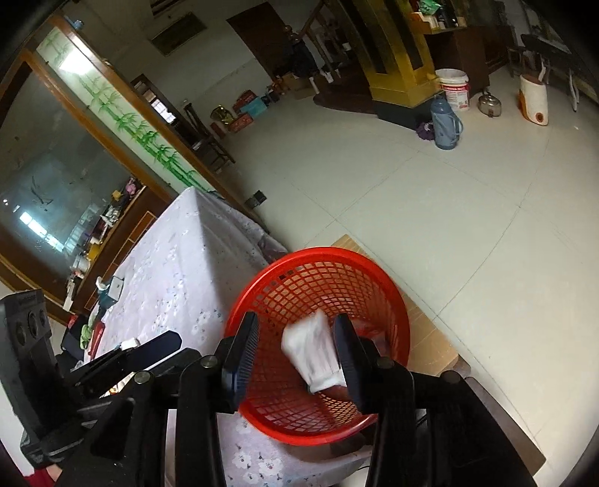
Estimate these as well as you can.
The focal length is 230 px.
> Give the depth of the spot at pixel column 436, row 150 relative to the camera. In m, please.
1.241 meters
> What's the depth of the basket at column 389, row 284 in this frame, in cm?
19.8 centimeters
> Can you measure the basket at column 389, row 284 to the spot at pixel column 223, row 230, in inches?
21.1 inches
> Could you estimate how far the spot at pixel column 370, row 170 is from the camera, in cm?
144.8 centimeters
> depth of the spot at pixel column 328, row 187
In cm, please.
156.3 centimeters
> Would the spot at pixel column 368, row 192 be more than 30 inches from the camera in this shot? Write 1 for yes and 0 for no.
1
